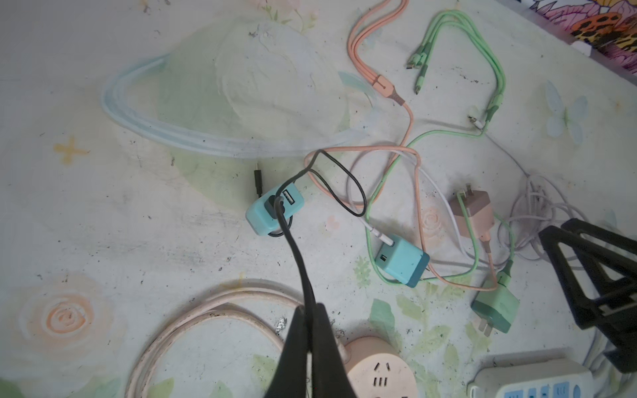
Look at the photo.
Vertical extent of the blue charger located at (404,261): 1.2 inches
